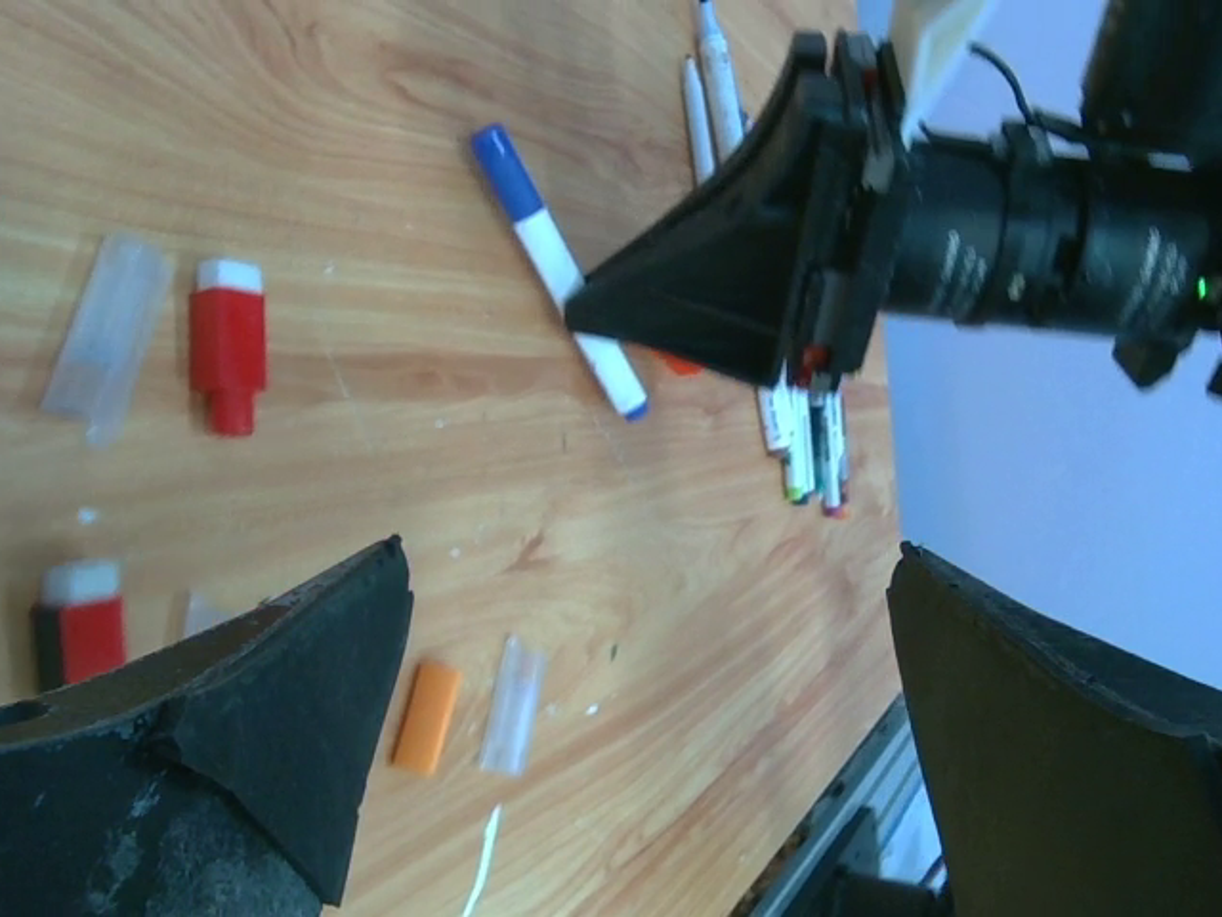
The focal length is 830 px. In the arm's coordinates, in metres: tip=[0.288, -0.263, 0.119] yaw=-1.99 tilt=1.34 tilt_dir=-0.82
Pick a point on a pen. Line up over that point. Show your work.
Pen: pixel (713, 42)
Spot straight below the gripper: (269, 580)
Gap right in the picture: about 0.202 m
Gap up in the picture: about 0.291 m
Picture right, in the arm's axes = (cos(yaw), sin(yaw)) = (cos(-1.99), sin(-1.99)) = (-0.407, -0.913)
Picture up, in the arm's axes = (-sin(yaw), cos(yaw)) = (0.913, -0.407)
Move = gap right * picture right + gap up * picture up = 0.202 * (-0.407, -0.913) + 0.291 * (0.913, -0.407) = (0.183, -0.303) m
Goal = tip + move = (0.288, -0.263) + (0.183, -0.303) = (0.471, -0.566) m
Distance to move = sqrt(0.183^2 + (-0.303)^2) = 0.354 m
Already lined up (within 0.02 m)? 0.354 >= 0.02, so no
